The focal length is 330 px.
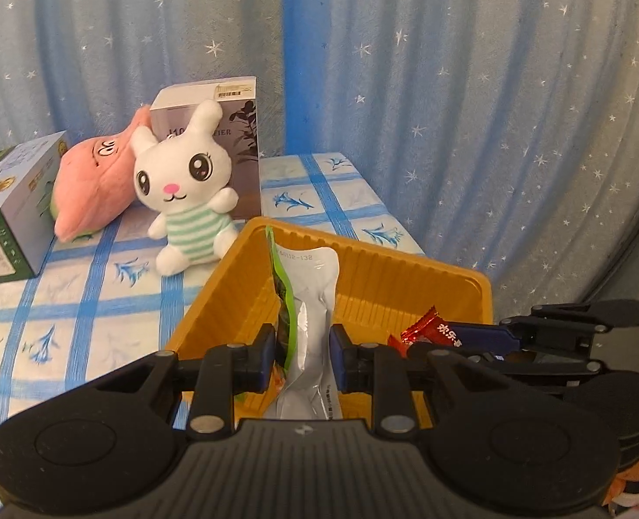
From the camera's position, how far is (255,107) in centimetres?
35.7

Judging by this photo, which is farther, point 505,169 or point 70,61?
point 505,169

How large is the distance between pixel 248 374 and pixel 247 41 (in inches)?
21.23

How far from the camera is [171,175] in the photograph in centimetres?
31.7

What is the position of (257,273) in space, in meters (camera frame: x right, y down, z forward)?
(-0.069, 0.015, 0.359)

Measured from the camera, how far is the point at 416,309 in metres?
0.36

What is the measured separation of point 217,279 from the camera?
295mm

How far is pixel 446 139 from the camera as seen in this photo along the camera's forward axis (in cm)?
60.4

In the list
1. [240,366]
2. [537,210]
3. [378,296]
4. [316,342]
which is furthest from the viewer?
[537,210]

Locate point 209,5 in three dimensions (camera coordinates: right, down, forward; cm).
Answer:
(-16.7, -39.8, 37.5)

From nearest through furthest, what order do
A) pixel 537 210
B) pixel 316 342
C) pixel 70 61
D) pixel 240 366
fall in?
1. pixel 240 366
2. pixel 316 342
3. pixel 70 61
4. pixel 537 210

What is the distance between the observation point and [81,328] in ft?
1.00

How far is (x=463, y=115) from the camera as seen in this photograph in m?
0.55

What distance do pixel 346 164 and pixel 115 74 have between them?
509 mm

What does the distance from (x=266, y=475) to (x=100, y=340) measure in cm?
35.2

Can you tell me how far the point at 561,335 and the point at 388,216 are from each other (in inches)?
14.46

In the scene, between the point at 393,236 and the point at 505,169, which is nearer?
the point at 393,236

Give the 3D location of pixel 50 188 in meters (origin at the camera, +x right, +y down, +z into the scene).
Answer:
(-0.443, -0.116, 0.395)

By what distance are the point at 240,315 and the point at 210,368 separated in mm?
257

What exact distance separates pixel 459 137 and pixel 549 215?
0.49 meters

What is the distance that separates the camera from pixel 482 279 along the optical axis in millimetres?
318

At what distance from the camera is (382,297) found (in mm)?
361

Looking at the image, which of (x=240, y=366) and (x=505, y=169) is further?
(x=505, y=169)
